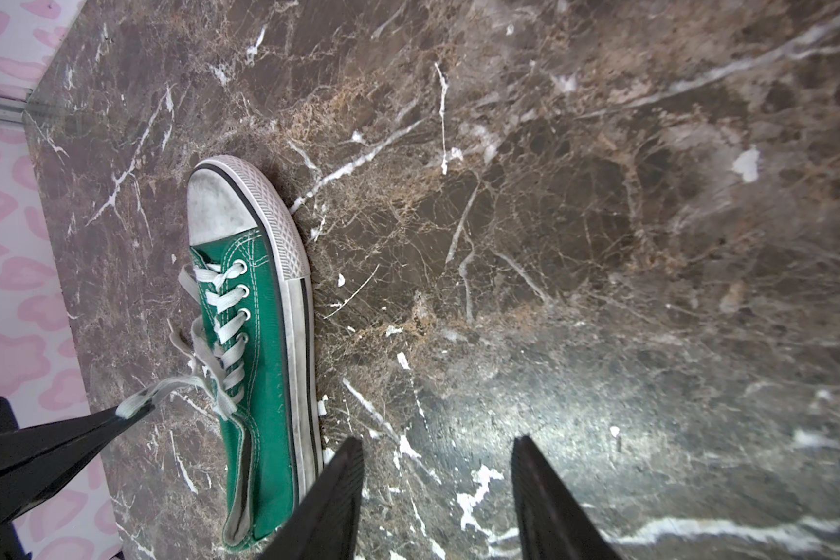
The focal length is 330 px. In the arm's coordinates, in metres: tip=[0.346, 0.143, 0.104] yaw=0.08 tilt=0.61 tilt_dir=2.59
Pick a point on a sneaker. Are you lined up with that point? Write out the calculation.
Sneaker: at (251, 352)
Where the gripper would land if lowered straight down: (518, 349)
Error right in the image: about -0.186 m
Error up in the image: about -0.023 m
Image right, in the arm's axes = (cos(yaw), sin(yaw)) = (cos(0.08), sin(0.08)) = (0.997, 0.080)
Image up, in the arm's axes = (-sin(yaw), cos(yaw)) = (-0.080, 0.997)
Move = error right * image right + error up * image up = -0.186 * (0.997, 0.080) + (-0.023) * (-0.080, 0.997) = (-0.184, -0.038) m
Goal = tip + move = (0.346, 0.143) + (-0.184, -0.038) = (0.162, 0.105) m
Length of the move = sqrt((-0.184)^2 + (-0.038)^2) = 0.188 m
Lined up (within 0.02 m)? 0.188 >= 0.02, so no
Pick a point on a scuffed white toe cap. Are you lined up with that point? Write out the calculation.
Scuffed white toe cap: at (219, 214)
Where the gripper would land if lowered straight down: (518, 349)
Error right in the image: about -0.194 m
Error up in the image: about 0.070 m
Image right, in the arm's axes = (cos(yaw), sin(yaw)) = (cos(0.08), sin(0.08)) = (0.997, 0.080)
Image up, in the arm's axes = (-sin(yaw), cos(yaw)) = (-0.080, 0.997)
Move = error right * image right + error up * image up = -0.194 * (0.997, 0.080) + 0.070 * (-0.080, 0.997) = (-0.199, 0.054) m
Goal = tip + move = (0.346, 0.143) + (-0.199, 0.054) = (0.147, 0.197) m
Length of the move = sqrt((-0.199)^2 + 0.054^2) = 0.206 m
Lined up (within 0.02 m)? 0.206 >= 0.02, so no
